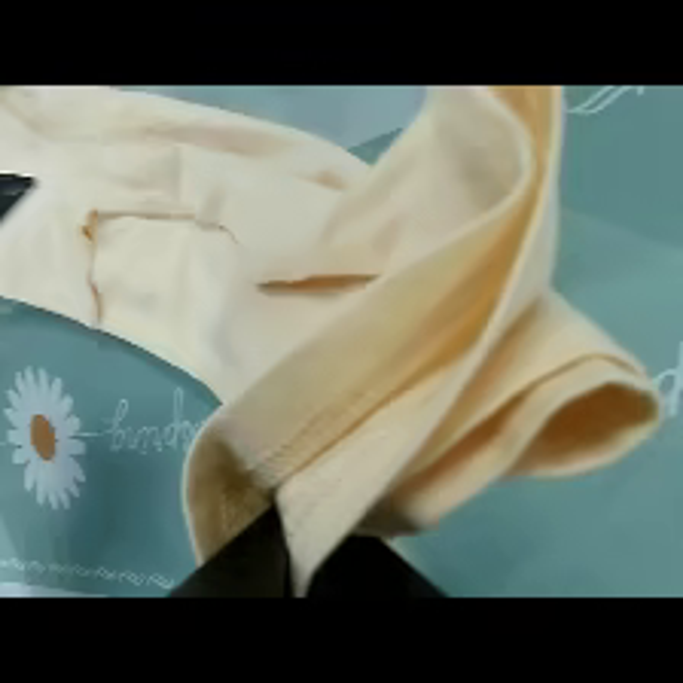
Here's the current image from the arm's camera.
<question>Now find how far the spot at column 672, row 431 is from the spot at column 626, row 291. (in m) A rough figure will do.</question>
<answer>The distance is about 0.06 meters.</answer>
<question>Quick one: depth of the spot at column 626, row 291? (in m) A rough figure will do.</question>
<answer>Depth: 0.30 meters.</answer>
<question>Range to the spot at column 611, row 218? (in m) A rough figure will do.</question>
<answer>0.30 meters.</answer>
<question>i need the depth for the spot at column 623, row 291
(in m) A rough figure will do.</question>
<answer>0.30 meters, roughly.</answer>
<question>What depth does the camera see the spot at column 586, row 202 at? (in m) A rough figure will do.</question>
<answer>Somewhere near 0.30 meters.</answer>
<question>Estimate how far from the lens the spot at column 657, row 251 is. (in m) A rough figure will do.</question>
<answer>Looks like 0.29 meters.</answer>
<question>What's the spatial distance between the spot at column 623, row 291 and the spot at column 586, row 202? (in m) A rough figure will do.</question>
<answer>Close to 0.04 meters.</answer>
